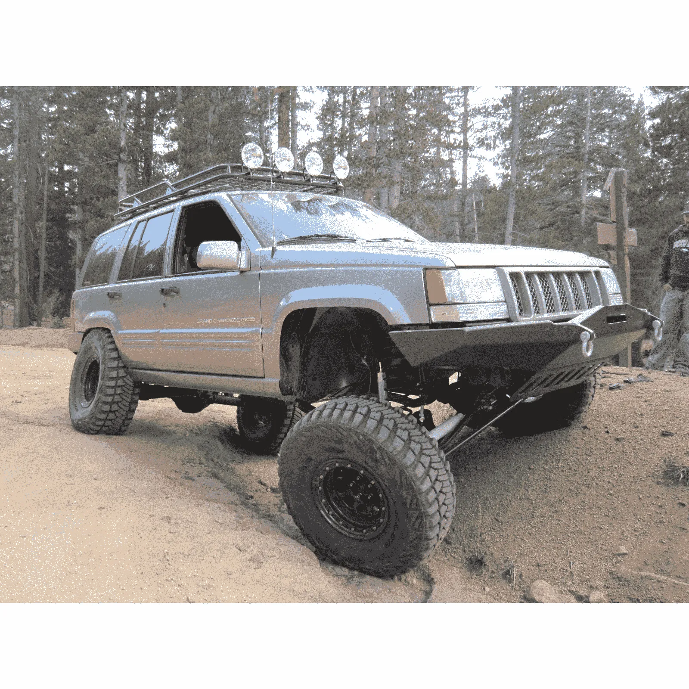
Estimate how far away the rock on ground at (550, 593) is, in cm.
252.5
